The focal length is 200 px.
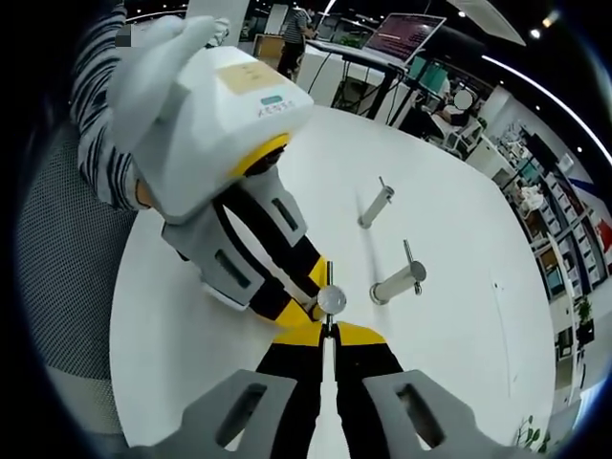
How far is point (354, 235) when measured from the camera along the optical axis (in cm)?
23.9

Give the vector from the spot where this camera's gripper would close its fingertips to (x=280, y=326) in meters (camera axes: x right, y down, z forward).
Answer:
(-0.037, 0.019, 0.035)

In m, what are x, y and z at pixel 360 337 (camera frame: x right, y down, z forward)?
(0.020, 0.050, 0.087)

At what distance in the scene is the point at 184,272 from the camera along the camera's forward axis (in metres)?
0.158

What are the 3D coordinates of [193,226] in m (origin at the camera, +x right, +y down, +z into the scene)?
(-0.063, -0.004, 0.088)

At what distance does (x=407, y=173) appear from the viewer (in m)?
0.369

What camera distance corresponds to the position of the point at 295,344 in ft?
0.264

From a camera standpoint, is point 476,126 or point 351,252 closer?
point 351,252

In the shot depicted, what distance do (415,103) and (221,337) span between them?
2582 millimetres

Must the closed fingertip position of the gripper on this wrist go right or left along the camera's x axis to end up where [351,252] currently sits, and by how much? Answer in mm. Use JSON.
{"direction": "right", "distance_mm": 33}

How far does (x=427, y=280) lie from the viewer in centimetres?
23.4

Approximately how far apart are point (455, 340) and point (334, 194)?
0.264 m

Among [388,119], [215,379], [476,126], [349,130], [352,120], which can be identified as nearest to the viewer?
[215,379]

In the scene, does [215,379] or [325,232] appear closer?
[215,379]

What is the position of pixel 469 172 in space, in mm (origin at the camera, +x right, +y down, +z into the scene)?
(549, -223, 563)

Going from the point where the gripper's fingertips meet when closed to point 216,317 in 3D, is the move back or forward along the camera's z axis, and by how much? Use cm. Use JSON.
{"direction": "forward", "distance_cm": 2.2}

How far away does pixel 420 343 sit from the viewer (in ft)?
0.600

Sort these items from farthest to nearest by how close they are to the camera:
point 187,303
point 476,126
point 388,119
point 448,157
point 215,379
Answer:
point 476,126 > point 388,119 > point 448,157 > point 187,303 > point 215,379

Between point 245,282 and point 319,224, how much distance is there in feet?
0.451

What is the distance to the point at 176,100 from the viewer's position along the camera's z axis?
0.042 meters

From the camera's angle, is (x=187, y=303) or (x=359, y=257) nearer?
(x=187, y=303)

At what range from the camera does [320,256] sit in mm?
152

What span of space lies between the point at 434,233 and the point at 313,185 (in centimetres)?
20.8

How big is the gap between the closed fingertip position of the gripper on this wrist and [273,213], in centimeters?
8.2

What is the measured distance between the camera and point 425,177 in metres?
0.388

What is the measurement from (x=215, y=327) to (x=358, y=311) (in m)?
0.135

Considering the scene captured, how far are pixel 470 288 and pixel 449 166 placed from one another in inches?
16.31
